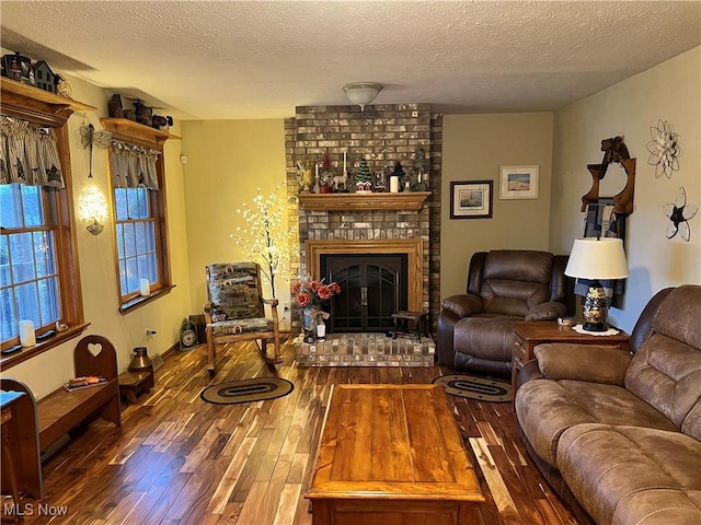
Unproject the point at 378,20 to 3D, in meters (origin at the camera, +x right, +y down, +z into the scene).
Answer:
(0.13, -1.15, 2.40)

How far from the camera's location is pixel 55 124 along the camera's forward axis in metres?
3.29

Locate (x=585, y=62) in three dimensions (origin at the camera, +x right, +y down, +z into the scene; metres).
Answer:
(1.52, -1.29, 3.28)

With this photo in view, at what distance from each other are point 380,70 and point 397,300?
8.06 feet

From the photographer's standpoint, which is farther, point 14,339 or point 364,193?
point 364,193

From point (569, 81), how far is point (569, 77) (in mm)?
167

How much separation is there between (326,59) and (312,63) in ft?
0.48

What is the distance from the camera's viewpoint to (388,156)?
16.5 feet

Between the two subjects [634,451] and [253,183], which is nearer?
[634,451]

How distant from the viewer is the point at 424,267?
201 inches

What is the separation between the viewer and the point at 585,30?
8.54ft

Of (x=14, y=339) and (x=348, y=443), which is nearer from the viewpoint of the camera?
(x=348, y=443)

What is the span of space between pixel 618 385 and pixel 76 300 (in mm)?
3565

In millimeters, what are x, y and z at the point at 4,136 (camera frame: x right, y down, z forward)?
(-1911, -700, 2801)

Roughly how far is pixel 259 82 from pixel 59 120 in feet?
4.46

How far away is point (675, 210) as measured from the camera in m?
3.20

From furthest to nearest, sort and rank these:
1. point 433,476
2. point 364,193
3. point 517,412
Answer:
point 364,193, point 517,412, point 433,476

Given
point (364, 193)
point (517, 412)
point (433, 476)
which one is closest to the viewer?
point (433, 476)

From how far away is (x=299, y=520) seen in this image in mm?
2459

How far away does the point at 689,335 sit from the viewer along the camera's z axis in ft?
8.67

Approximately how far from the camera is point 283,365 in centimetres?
479

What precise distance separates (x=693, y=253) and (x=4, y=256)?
13.4 feet

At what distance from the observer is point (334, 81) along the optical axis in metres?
3.74
